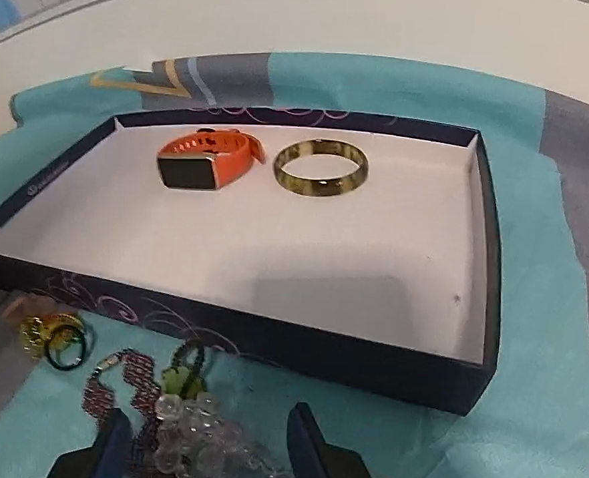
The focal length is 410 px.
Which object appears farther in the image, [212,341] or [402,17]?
[402,17]

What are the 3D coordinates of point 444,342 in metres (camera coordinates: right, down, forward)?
(0.065, 0.040, 0.161)

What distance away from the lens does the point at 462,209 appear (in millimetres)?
232

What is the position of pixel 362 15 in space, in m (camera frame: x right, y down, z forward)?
(0.071, -0.203, 0.328)

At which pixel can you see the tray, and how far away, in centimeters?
(488, 282), 15.9 centimeters

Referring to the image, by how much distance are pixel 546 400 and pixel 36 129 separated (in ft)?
1.945

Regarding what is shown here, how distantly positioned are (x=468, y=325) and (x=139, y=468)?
145mm

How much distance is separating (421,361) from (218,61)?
1.198 ft

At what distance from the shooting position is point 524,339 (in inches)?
6.29

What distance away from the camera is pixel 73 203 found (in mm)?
270

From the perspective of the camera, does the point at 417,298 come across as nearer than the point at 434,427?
No

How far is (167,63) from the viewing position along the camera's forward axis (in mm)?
410

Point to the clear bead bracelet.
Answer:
(218, 456)

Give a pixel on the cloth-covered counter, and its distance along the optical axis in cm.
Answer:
(487, 461), 11.9 cm

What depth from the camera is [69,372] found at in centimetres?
15.9

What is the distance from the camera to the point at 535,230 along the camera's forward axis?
21.6cm

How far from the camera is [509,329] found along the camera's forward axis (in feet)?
0.540

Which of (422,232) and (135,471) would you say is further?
(422,232)

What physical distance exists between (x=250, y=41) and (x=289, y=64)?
5.4 centimetres

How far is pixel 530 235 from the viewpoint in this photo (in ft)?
0.696
